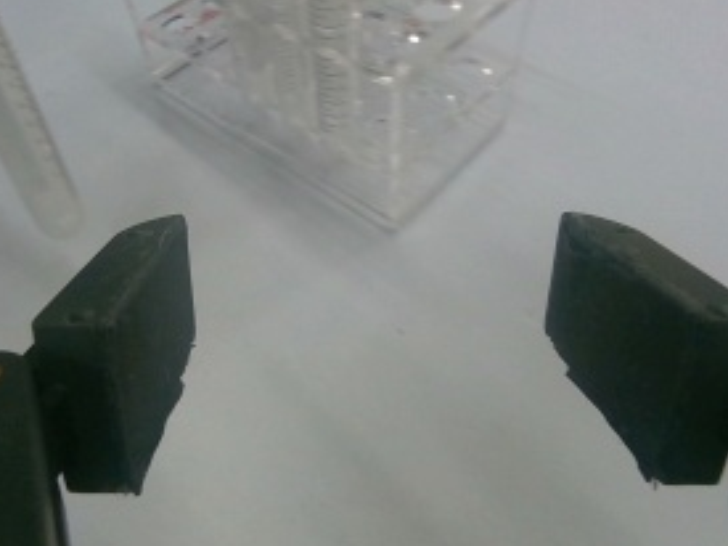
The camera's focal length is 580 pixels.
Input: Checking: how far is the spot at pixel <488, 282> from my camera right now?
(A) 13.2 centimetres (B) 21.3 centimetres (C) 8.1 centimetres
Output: (B)
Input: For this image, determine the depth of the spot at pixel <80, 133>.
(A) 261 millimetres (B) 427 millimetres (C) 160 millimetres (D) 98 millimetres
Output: (A)
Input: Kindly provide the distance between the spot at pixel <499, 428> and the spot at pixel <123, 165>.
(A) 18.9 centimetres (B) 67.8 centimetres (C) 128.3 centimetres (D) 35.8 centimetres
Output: (A)
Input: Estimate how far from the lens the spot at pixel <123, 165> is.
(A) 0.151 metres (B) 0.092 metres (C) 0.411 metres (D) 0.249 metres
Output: (D)
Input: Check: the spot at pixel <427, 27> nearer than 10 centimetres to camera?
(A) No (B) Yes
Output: (A)
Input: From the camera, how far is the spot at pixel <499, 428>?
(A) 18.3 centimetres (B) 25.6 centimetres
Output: (A)
